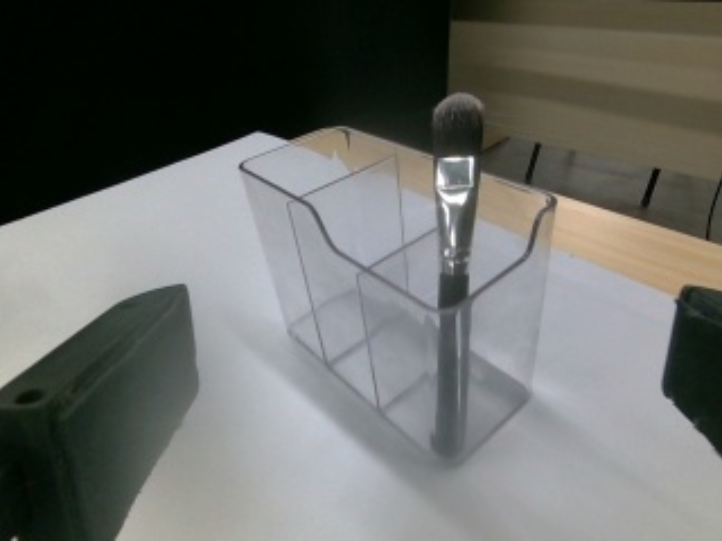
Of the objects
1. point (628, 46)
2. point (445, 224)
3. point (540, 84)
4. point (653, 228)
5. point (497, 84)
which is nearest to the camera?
point (445, 224)

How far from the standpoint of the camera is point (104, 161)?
772 millimetres

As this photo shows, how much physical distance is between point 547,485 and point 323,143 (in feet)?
0.59

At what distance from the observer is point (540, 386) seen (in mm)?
224

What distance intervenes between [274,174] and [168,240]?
0.19 meters

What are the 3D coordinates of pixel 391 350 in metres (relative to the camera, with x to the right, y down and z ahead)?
(0.012, 0.030, 0.182)

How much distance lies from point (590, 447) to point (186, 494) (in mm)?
167

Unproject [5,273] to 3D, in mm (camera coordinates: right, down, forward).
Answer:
(-261, 2, 371)

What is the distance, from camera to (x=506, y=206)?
0.18m

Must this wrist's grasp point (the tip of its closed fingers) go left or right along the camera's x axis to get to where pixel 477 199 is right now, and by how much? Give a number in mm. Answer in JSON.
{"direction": "right", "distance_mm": 30}

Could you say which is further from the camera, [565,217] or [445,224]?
[565,217]

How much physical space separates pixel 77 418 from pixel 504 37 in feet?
5.03

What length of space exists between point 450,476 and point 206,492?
0.327 feet

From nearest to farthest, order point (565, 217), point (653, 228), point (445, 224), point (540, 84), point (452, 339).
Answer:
point (452, 339), point (445, 224), point (653, 228), point (565, 217), point (540, 84)

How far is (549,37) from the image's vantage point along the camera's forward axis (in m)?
1.28

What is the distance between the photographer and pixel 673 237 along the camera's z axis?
339mm

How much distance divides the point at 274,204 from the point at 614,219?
0.28 meters

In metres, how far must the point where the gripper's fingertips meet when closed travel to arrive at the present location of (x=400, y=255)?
0.07

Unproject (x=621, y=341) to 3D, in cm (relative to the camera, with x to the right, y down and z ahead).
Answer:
(13.0, 3.6, 23.8)

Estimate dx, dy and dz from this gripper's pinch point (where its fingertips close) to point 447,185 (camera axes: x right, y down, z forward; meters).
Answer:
(0.019, -0.039, 0.076)

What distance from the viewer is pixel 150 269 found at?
35.0 centimetres

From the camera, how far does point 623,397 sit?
8.33 inches

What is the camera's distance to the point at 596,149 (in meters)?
1.33

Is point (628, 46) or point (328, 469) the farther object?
point (628, 46)

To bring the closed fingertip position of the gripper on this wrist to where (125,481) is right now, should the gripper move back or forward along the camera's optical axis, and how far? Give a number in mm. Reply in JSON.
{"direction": "back", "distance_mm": 44}

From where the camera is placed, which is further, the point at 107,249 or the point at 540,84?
the point at 540,84

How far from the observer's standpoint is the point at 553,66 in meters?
1.30
